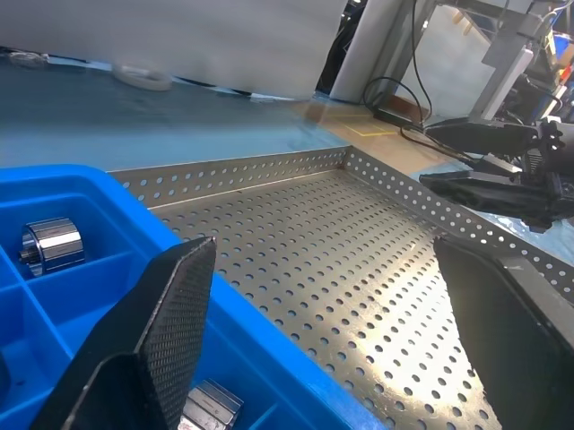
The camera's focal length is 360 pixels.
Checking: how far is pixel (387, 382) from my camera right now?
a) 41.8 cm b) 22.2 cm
b) 22.2 cm

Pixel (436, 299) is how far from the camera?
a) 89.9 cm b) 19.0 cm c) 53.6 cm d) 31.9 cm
d) 31.9 cm

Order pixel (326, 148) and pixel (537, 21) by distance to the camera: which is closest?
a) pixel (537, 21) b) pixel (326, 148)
b) pixel (326, 148)

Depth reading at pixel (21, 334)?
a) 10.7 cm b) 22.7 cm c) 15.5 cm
c) 15.5 cm

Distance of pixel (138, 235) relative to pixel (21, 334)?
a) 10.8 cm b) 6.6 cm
b) 6.6 cm

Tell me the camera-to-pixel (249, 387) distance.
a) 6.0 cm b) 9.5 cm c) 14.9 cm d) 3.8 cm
c) 14.9 cm

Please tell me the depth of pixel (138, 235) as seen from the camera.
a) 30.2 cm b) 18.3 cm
b) 18.3 cm

